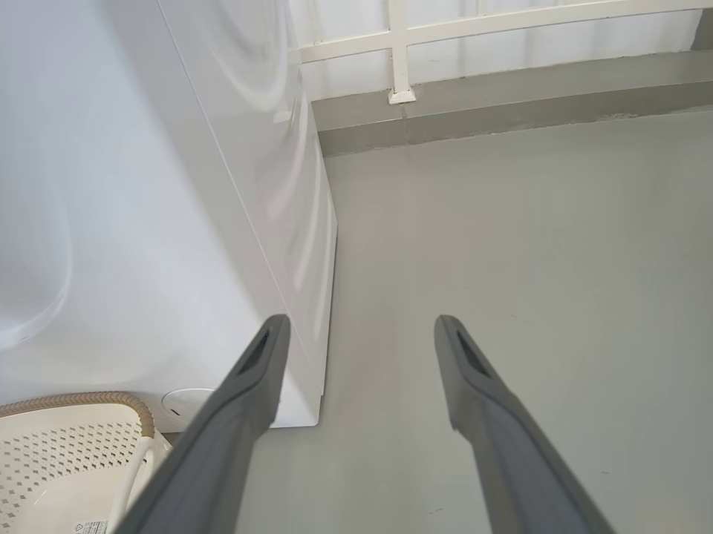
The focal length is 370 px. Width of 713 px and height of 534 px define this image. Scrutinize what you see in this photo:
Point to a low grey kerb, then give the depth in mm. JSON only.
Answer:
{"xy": [544, 96], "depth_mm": 982}

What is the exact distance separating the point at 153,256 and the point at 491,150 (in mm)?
909

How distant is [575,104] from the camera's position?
3.191 ft

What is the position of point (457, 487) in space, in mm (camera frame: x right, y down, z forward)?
(113, 250, 392)

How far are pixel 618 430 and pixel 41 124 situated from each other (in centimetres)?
59.2

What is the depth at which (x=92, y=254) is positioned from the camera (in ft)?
0.824

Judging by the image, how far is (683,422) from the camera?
0.408 metres

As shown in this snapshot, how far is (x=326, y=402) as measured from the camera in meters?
0.492

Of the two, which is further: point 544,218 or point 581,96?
point 581,96

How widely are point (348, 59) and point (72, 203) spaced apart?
1085 millimetres

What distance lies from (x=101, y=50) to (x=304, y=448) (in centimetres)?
44.0

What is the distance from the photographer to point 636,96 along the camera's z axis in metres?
0.954

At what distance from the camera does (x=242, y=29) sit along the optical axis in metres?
0.331

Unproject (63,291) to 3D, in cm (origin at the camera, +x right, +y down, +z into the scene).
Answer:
(-23.4, 2.0, 28.0)

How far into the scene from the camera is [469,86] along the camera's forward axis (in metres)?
1.131

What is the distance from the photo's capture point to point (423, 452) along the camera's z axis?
0.426 m

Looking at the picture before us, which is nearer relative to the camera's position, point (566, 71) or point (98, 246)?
point (98, 246)

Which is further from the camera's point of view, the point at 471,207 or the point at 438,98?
the point at 438,98
